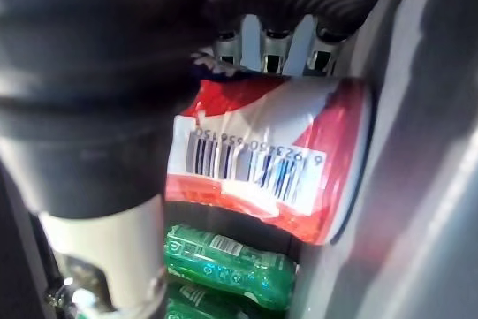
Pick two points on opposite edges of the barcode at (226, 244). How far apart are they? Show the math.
True span ≈ 3.3 cm
Opposite edges: (212, 240), (241, 250)
Span in pixels = √((241 - 212)² + (250 - 240)²) = 31 px
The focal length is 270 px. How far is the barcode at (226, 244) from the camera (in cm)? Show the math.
Distance = focal length · true span / span in pixels = 270 · 3.3 / 31 = 28.7 cm
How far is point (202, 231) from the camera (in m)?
0.308
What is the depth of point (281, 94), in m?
0.096
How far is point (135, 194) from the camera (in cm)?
6.5
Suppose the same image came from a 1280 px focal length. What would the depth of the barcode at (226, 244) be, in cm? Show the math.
Distance = focal length · true span / span in pixels = 1280 · 3.3 / 31 = 136.3 cm
